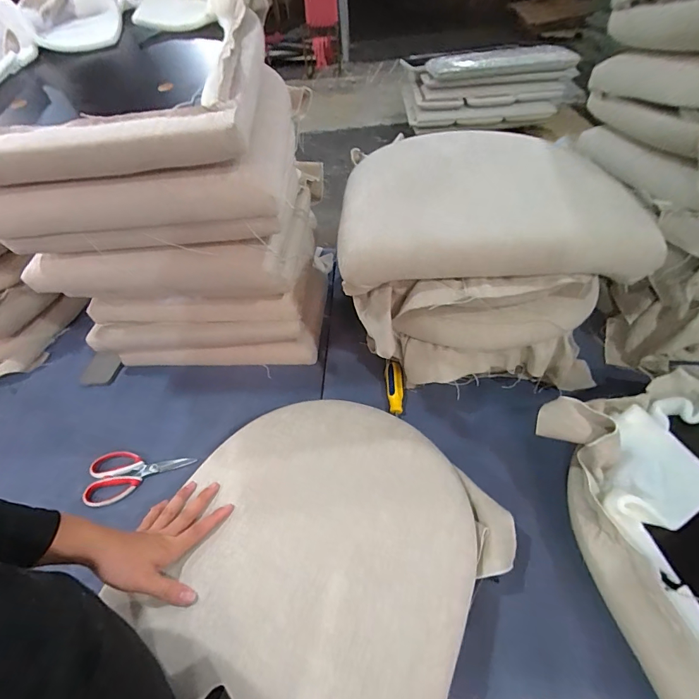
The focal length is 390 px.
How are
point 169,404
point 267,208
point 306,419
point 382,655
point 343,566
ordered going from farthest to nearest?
point 169,404 → point 306,419 → point 267,208 → point 343,566 → point 382,655

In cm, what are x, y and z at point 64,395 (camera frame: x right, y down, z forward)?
(-63.6, 10.2, 87.0)

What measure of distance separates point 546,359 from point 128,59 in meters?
0.88

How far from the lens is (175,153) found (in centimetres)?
51.0

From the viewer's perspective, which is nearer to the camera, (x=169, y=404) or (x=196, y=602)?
(x=196, y=602)

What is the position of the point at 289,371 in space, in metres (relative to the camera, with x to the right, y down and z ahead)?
(-0.134, 0.049, 0.874)

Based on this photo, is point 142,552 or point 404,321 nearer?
point 142,552

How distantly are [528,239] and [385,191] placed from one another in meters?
0.26

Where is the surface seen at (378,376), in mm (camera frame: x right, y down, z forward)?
(62, 56, 820)

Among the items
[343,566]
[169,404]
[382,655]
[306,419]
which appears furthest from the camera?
[169,404]

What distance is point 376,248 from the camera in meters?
0.56

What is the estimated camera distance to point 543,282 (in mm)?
573

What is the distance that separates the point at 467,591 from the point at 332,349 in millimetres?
550

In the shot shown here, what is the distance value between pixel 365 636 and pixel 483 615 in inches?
7.51

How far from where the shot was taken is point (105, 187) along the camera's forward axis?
0.55 metres

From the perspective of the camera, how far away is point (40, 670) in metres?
0.25

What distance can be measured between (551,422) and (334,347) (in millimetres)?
488

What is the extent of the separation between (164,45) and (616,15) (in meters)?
0.81

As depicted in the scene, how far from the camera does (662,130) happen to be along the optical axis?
670 millimetres

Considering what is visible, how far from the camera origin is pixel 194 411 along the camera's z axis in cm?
80.8

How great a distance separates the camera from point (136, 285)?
2.340 feet

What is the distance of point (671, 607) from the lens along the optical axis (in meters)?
0.46

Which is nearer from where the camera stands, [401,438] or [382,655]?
[382,655]
